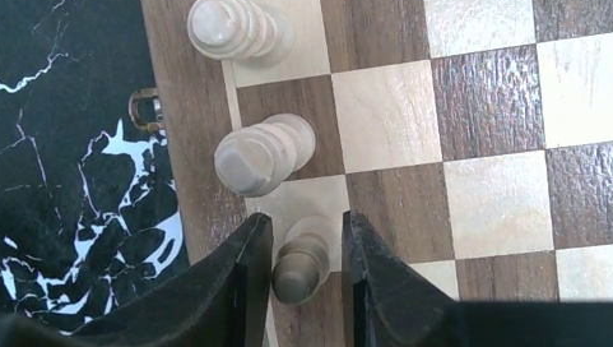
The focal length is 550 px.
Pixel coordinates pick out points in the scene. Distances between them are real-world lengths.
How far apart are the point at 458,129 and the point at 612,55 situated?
0.047m

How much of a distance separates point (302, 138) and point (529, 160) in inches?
2.62

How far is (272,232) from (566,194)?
0.286ft

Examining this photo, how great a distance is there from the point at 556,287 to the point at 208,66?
0.126 m

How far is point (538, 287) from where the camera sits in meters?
0.165

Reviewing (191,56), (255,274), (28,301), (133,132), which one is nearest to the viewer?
(255,274)

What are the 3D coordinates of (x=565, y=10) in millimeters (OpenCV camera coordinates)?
(73, -46, 150)

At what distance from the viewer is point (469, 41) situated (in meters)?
0.156

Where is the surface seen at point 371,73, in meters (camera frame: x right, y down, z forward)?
(0.019, -0.030, 0.163)

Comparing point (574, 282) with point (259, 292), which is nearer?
point (259, 292)

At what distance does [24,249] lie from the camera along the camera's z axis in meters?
0.222

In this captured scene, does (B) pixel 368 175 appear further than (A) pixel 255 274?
Yes

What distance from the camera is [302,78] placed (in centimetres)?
16.7

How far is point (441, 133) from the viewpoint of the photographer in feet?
0.532

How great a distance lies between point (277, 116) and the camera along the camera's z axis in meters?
0.163

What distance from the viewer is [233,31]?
0.121 meters

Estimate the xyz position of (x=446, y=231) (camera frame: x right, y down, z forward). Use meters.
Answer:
(0.043, 0.018, 0.167)

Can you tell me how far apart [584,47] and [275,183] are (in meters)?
0.096

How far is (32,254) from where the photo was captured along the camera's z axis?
222mm

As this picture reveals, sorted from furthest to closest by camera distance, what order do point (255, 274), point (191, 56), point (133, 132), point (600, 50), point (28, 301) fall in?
point (28, 301)
point (133, 132)
point (191, 56)
point (600, 50)
point (255, 274)

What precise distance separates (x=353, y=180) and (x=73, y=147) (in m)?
0.111

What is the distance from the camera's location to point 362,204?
17.0 cm

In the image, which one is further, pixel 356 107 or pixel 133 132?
pixel 133 132
